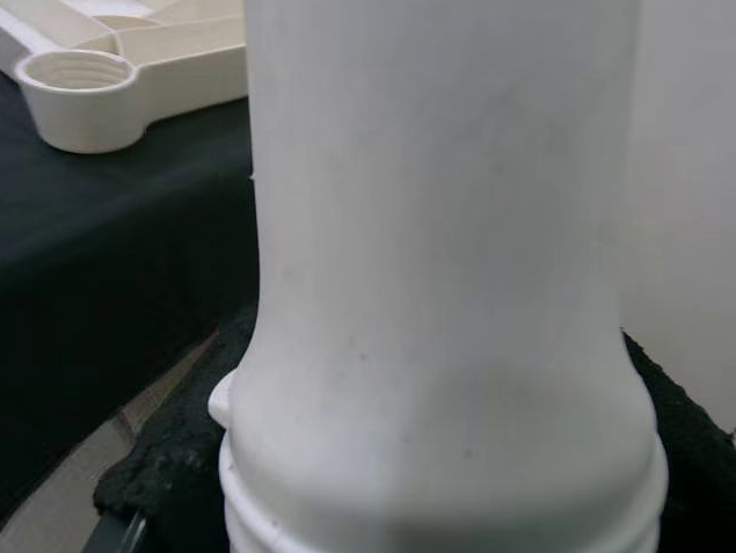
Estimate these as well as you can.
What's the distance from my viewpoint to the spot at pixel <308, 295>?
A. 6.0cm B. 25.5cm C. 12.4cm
A
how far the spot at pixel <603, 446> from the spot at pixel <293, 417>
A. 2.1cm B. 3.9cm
B
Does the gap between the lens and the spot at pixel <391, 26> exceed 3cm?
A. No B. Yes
B
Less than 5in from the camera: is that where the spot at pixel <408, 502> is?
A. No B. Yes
B
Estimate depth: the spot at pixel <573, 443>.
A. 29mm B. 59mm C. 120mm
B
